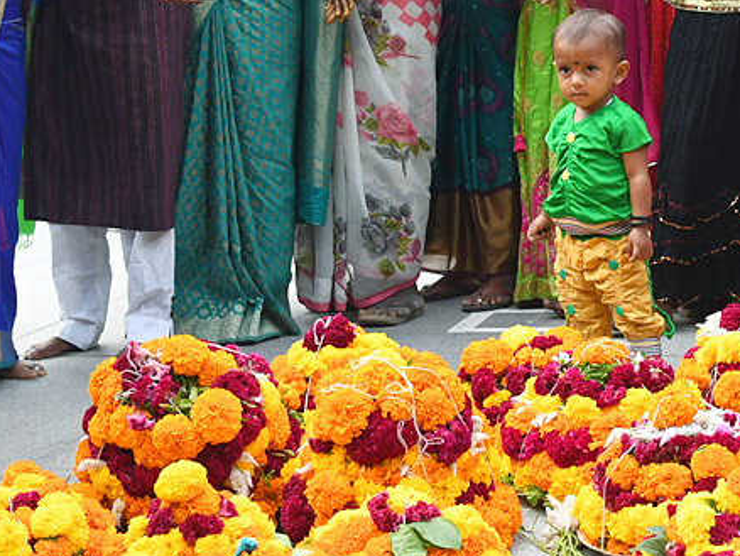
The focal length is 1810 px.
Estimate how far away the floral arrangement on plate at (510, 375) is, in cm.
444.9
